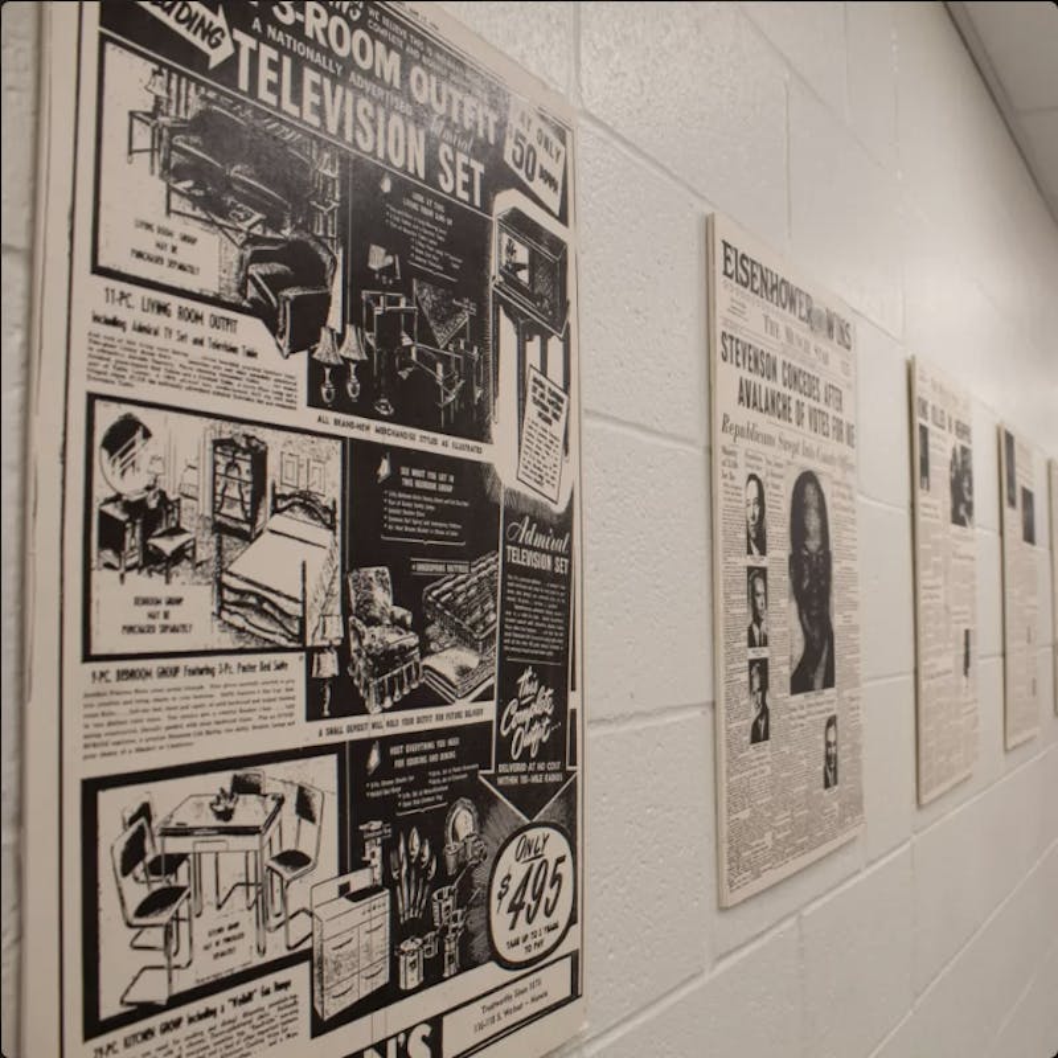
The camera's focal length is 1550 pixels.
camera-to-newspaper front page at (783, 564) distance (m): 1.39
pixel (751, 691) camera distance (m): 1.32
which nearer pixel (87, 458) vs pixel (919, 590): pixel (87, 458)
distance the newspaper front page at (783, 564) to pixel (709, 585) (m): 0.14
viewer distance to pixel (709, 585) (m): 1.27
